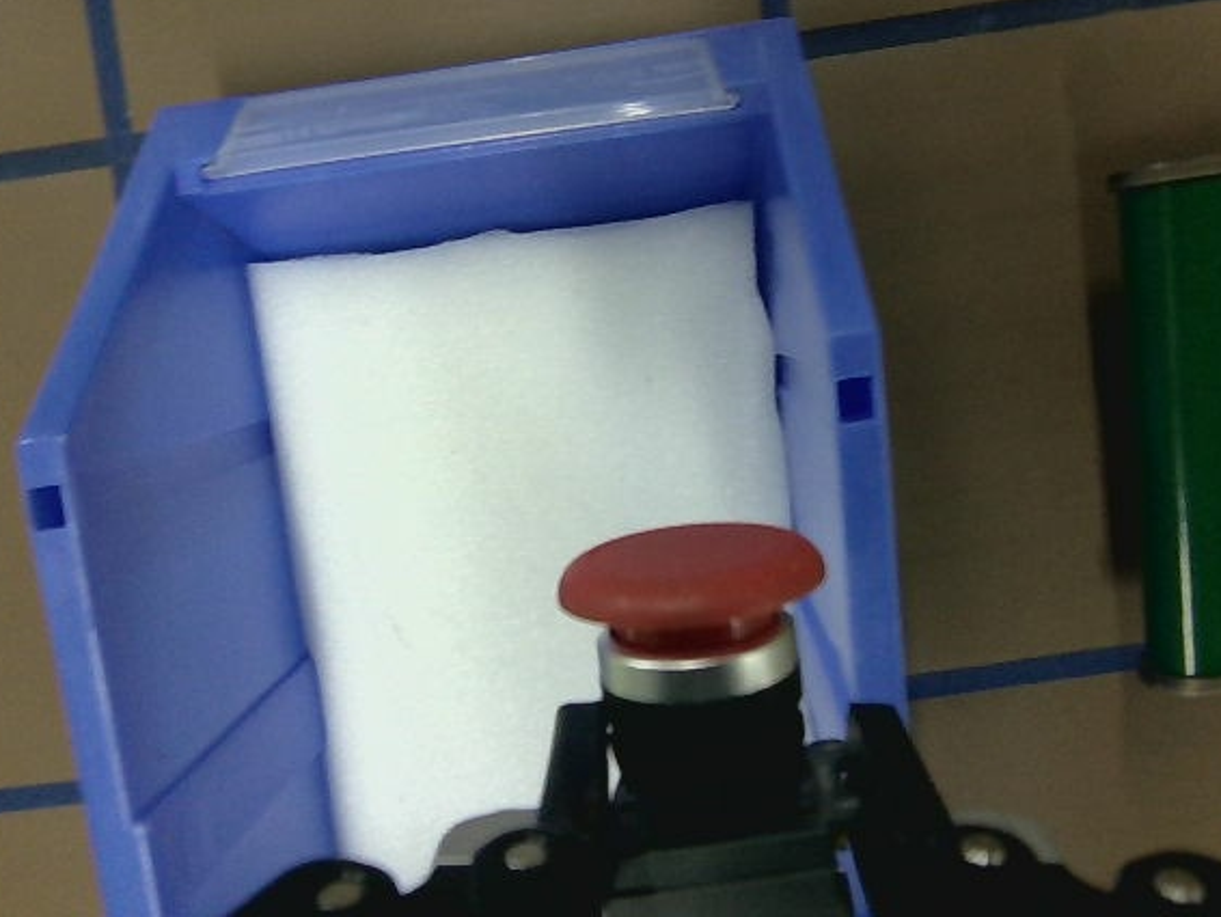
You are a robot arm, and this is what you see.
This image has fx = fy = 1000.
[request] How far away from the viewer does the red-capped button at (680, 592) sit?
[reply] Somewhere near 0.150 meters.
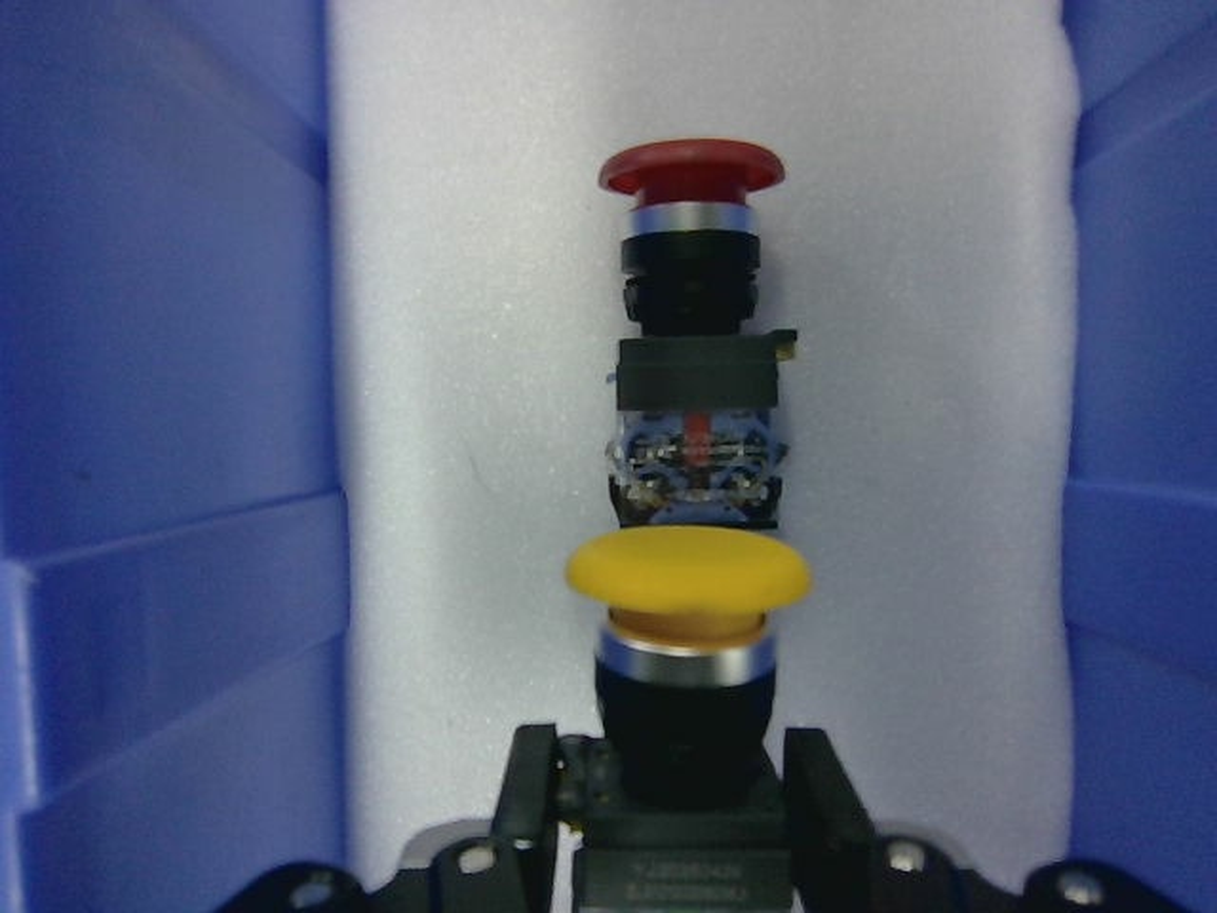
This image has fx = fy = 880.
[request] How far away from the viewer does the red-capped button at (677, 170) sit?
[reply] Somewhere near 0.173 meters.
